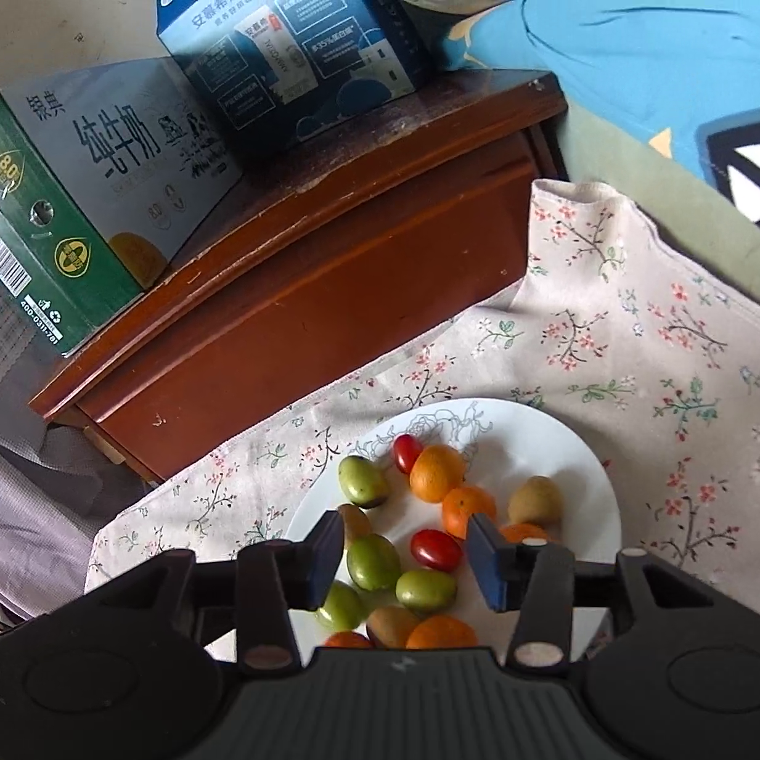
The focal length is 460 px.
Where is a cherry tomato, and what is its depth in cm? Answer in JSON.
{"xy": [437, 549], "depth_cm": 23.0}
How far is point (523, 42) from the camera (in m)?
0.228
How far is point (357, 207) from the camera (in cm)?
28.0
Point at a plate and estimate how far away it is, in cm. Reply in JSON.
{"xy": [594, 487], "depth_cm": 21.9}
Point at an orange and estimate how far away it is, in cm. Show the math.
Location: (437, 473)
Endpoints: (422, 500), (453, 448)
Size in the image = √((453 - 422)² + (500 - 448)²) = 61 px
Actual size ≈ 3.4 cm
Depth = focal length × actual size / size in the image = 460 × 3.4 / 61 = 25.6 cm
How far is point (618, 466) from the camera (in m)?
0.232
